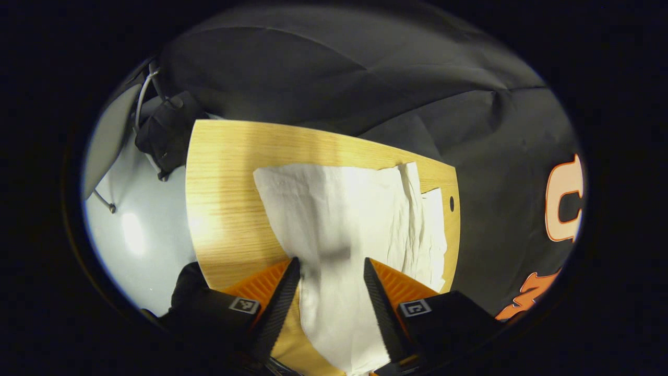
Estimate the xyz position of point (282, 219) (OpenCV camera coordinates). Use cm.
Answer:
(-5.0, 3.1, 15.3)

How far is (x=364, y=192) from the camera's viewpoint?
0.219 metres

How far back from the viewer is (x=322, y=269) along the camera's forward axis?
6.55 inches

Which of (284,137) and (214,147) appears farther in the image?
(284,137)

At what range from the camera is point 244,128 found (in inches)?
5.57

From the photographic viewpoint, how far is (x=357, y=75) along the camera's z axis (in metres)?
0.392

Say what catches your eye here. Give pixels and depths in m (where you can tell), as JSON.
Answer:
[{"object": "white trousers", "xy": [346, 219], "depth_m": 0.197}, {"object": "dark bag", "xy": [165, 130]}, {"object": "wooden table", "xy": [224, 209], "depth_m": 0.124}, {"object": "chair", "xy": [107, 141]}]

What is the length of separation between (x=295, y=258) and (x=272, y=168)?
102 mm

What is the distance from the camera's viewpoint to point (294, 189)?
6.47 inches

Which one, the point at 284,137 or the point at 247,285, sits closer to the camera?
the point at 247,285

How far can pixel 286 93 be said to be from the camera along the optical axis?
494mm

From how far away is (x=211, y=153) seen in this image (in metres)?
0.120

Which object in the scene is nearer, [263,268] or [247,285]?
[247,285]

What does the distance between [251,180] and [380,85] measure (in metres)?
0.524

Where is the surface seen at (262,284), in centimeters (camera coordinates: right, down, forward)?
(-4.8, 7.1, 8.9)

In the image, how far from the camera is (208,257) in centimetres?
10.6

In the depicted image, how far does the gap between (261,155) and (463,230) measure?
29.04 inches

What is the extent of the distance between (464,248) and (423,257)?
0.423 m
